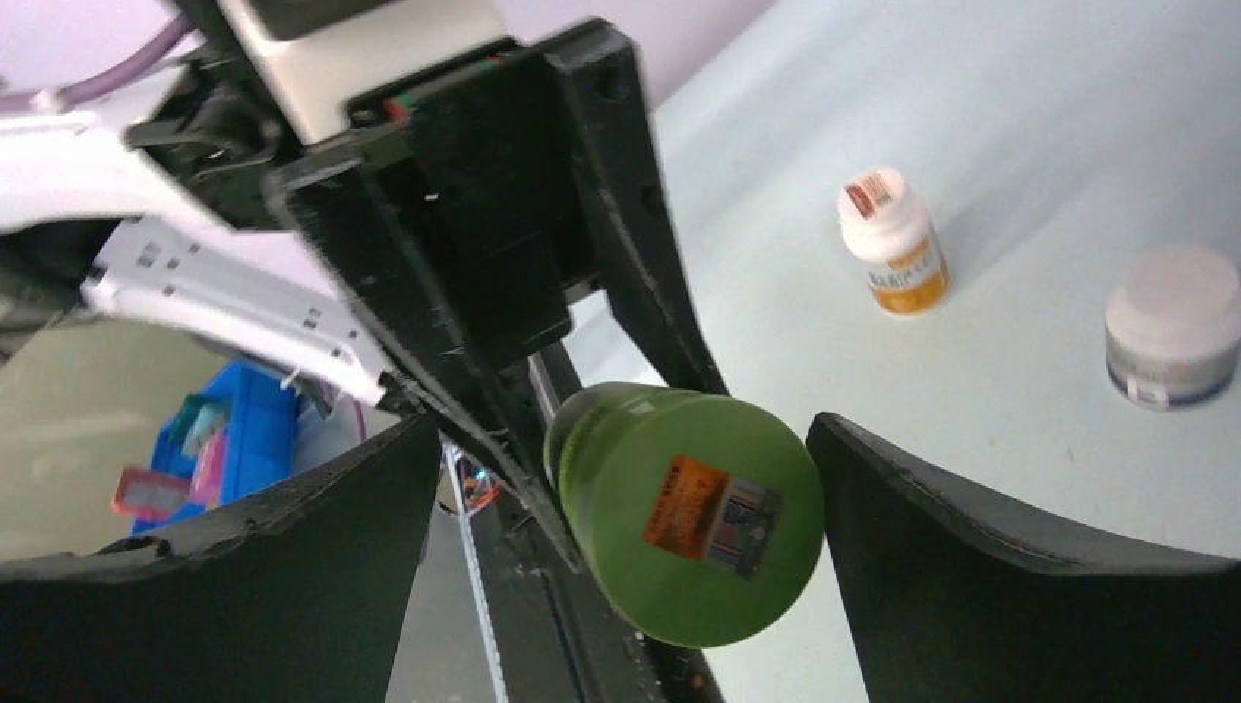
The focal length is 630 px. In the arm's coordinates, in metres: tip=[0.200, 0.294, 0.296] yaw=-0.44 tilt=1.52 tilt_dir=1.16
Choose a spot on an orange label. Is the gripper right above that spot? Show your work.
Orange label: pixel (695, 484)
Going straight down, the gripper lands at: (623, 426)
Error right in the picture: about 0.022 m
Error up in the picture: about -0.024 m
Picture right, in the arm's axes = (cos(yaw), sin(yaw)) = (cos(-0.44), sin(-0.44)) = (0.905, -0.426)
Picture up, in the arm's axes = (-sin(yaw), cos(yaw)) = (0.426, 0.905)
Move = error right * picture right + error up * picture up = 0.022 * (0.905, -0.426) + (-0.024) * (0.426, 0.905) = (0.010, -0.031) m
Goal = tip + move = (0.200, 0.294) + (0.010, -0.031) = (0.210, 0.263) m
Length of the move = sqrt(0.010^2 + (-0.031)^2) = 0.033 m
Lined up (within 0.02 m)? 0.033 >= 0.02, so no
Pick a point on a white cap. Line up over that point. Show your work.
White cap: pixel (1174, 306)
Going straight down, the gripper lands at: (623, 426)
Error right in the picture: about 0.156 m
Error up in the picture: about 0.101 m
Picture right, in the arm's axes = (cos(yaw), sin(yaw)) = (cos(-0.44), sin(-0.44)) = (0.905, -0.426)
Picture up, in the arm's axes = (-sin(yaw), cos(yaw)) = (0.426, 0.905)
Move = error right * picture right + error up * picture up = 0.156 * (0.905, -0.426) + 0.101 * (0.426, 0.905) = (0.184, 0.025) m
Goal = tip + move = (0.200, 0.294) + (0.184, 0.025) = (0.384, 0.319) m
Length of the move = sqrt(0.184^2 + 0.025^2) = 0.186 m
Lined up before moving (within 0.02 m)? 0.186 >= 0.02, so no
